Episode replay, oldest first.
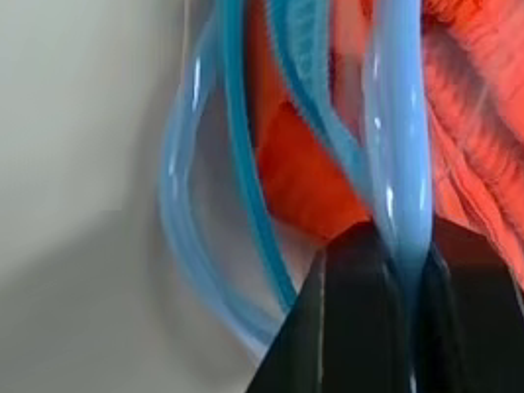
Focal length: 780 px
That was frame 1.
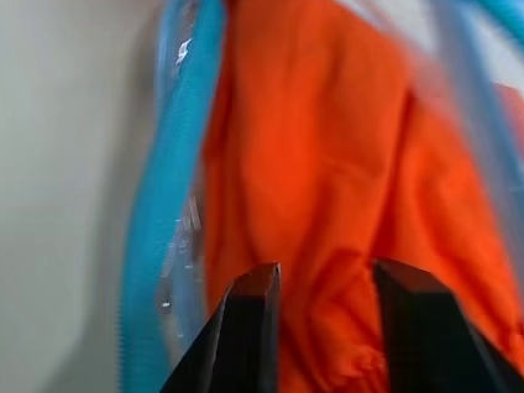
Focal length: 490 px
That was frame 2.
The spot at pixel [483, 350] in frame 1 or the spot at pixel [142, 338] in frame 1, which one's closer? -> The spot at pixel [142, 338] in frame 1 and the spot at pixel [483, 350] in frame 1 differ in depth, and the closer of them is the spot at pixel [483, 350] in frame 1.
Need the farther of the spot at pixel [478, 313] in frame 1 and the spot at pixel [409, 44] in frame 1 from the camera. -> Checking the spot at pixel [478, 313] in frame 1 against the spot at pixel [409, 44] in frame 1, the farther from the camera turns out to be the spot at pixel [409, 44] in frame 1.
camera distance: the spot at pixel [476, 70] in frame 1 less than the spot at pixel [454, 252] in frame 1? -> No.
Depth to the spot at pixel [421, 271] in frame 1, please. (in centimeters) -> The spot at pixel [421, 271] in frame 1 is at a depth of 8.2 cm.
